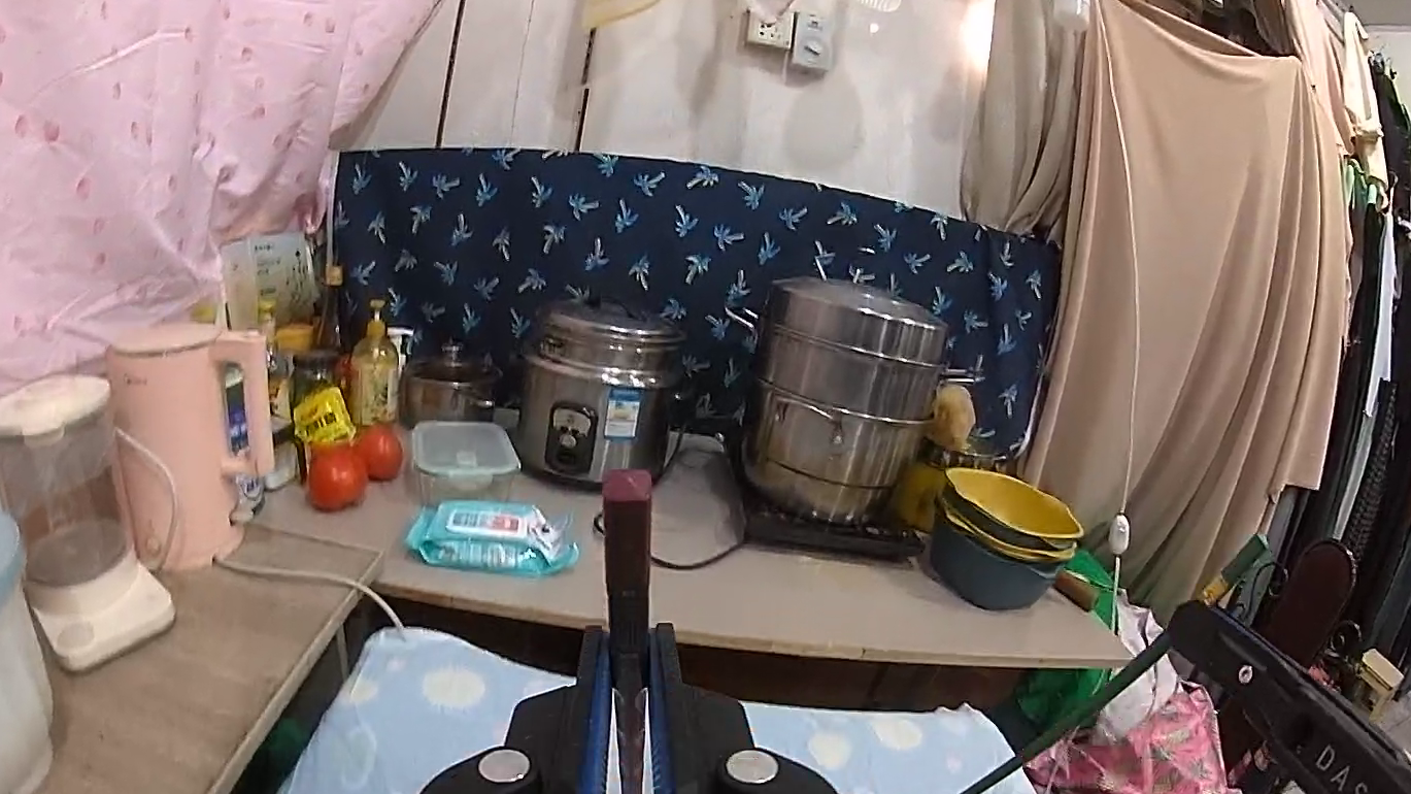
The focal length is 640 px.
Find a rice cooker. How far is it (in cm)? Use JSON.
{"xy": [601, 364], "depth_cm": 90.1}
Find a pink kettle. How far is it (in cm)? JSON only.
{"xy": [182, 466], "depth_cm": 53.0}
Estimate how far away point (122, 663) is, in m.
0.41
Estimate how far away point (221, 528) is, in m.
0.59
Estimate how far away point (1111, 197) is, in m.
0.85
